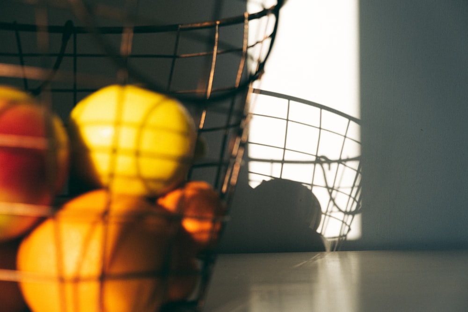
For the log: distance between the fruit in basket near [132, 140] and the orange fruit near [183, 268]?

9 cm

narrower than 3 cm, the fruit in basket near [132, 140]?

nope

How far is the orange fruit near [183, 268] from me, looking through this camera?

36 cm

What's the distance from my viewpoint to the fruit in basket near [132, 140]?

34 cm

